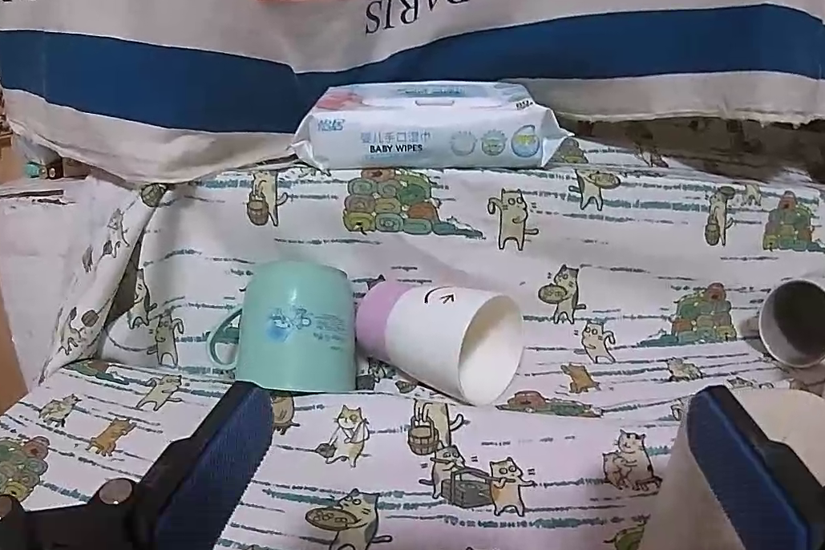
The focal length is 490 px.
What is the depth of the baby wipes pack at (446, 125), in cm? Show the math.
Real span ≈ 20.8 cm
Edge pixels: (299, 127), (559, 125)
Apparent span = √((559 − 299)² + (127 − 125)²) = 260 px
Depth = focal length × real span / apparent span = 490 × 20.8 / 260 = 39.2 cm
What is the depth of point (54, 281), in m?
0.350
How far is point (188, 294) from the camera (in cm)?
37.2
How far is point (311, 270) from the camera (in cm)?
34.1
